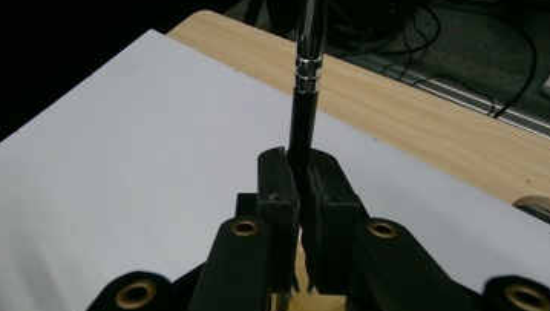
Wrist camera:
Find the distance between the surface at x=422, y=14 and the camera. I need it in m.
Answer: From where the picture was taken, the surface at x=422, y=14 is about 1.552 meters away.
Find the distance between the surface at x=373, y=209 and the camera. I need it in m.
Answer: From where the picture was taken, the surface at x=373, y=209 is about 0.293 meters away.
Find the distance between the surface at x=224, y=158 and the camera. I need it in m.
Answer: From where the picture was taken, the surface at x=224, y=158 is about 0.354 meters away.
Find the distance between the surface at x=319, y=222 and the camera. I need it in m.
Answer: From where the picture was taken, the surface at x=319, y=222 is about 0.079 meters away.
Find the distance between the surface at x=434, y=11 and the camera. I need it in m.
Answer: From where the picture was taken, the surface at x=434, y=11 is about 1.552 meters away.
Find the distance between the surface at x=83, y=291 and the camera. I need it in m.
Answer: From where the picture was taken, the surface at x=83, y=291 is about 0.300 meters away.
